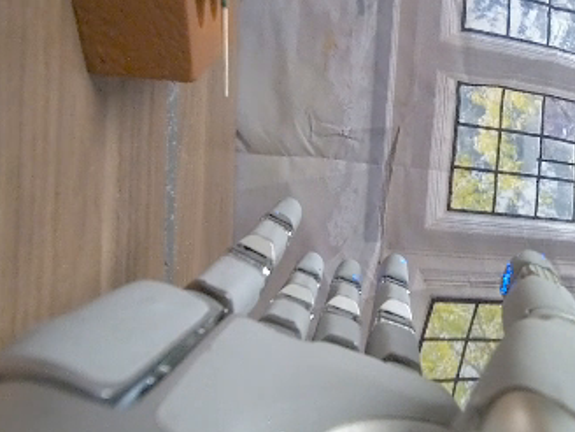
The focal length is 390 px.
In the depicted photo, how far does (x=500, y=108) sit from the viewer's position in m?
0.515

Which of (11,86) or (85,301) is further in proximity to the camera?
(85,301)

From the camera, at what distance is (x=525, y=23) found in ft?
1.708

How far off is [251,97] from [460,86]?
0.281 meters

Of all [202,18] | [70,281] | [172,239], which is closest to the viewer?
[70,281]

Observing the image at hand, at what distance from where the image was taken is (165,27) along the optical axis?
16.2 cm

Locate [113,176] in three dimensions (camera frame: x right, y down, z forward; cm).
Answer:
(-7.4, -1.5, 19.3)

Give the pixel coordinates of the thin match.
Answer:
(227, 62)

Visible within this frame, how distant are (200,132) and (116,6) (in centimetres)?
19.1

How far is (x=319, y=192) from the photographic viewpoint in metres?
0.524

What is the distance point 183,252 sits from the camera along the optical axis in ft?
0.991

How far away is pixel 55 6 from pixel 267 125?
1.290ft

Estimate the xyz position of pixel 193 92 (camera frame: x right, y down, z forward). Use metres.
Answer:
(-0.066, -0.085, 0.323)

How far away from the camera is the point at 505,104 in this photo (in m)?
0.515

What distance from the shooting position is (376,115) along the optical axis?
52.2 centimetres

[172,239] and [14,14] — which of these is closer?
[14,14]

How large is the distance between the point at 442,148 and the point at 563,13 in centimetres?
26.3

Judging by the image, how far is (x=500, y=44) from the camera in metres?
0.519
